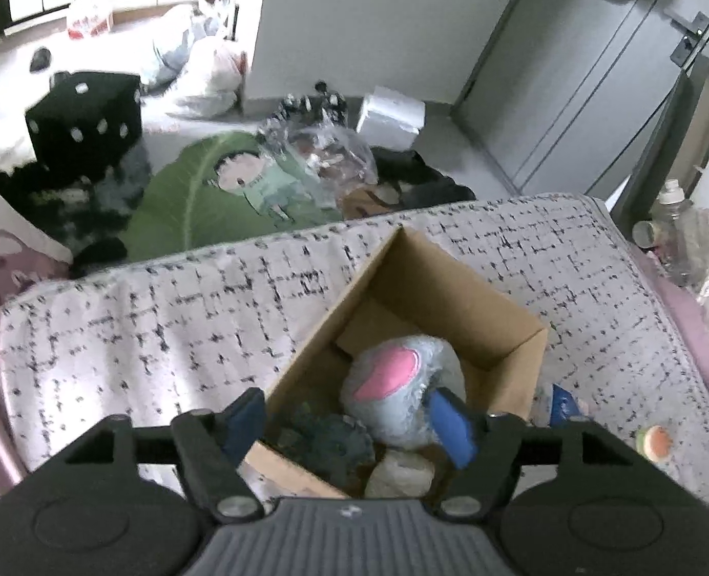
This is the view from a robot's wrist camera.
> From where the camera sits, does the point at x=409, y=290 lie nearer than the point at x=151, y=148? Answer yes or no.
yes
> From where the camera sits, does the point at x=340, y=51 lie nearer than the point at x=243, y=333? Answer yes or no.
no
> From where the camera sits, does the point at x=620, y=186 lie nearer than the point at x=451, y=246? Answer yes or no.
no
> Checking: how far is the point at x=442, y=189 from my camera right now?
1115 mm
